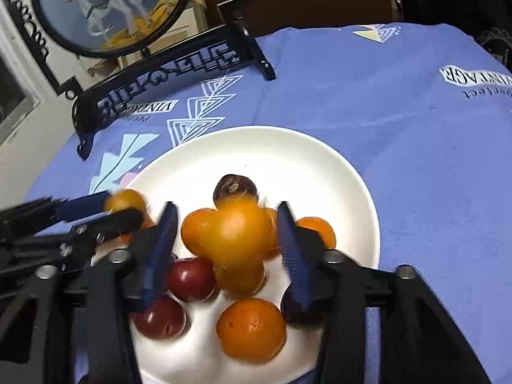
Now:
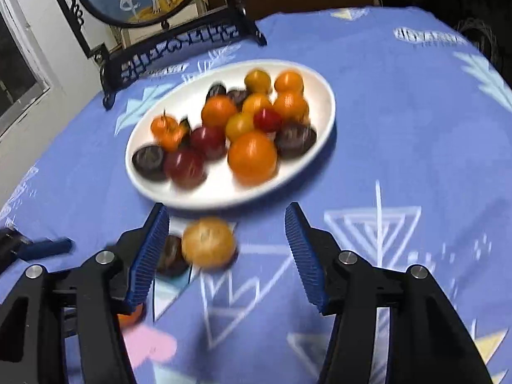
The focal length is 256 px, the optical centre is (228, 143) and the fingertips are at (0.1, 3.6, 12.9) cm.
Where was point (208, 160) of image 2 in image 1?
[192, 302]
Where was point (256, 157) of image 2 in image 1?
[256, 343]
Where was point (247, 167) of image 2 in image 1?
[245, 351]
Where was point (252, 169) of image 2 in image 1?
[252, 354]
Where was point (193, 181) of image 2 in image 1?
[172, 337]
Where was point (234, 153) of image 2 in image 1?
[228, 327]
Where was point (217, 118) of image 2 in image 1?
[202, 246]
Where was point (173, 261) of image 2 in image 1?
out of view
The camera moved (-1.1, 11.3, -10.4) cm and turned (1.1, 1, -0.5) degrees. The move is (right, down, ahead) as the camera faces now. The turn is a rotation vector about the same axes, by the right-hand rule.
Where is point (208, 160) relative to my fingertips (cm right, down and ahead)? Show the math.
Same point in image 1: (192, 302)
Lens distortion: too large to triangulate
Estimated depth ≈ 28.9 cm
Right of the camera = (x - centre x) · depth / focal length = (208 - 228) · 28.9 / 256 = -2.3 cm
Down from the camera = (y - centre y) · depth / focal length = (160 - 143) · 28.9 / 256 = 1.9 cm
From the fingertips = (right, down, depth) - fingertips = (-2.3, 1.9, 28.9) - (0.1, 3.6, 12.9) = (-2.4, -1.7, 16.0) cm
Between the fingers? no
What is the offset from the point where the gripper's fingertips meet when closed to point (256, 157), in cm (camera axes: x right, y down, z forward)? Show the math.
Same point in image 1: (256, 343)
Lens distortion: too large to triangulate
Estimated depth ≈ 22.2 cm
Right of the camera = (x - centre x) · depth / focal length = (256 - 228) · 22.2 / 256 = 2.4 cm
Down from the camera = (y - centre y) · depth / focal length = (157 - 143) · 22.2 / 256 = 1.2 cm
From the fingertips = (right, down, depth) - fingertips = (2.4, 1.2, 22.2) - (0.1, 3.6, 12.9) = (2.3, -2.4, 9.3) cm
Between the fingers? no
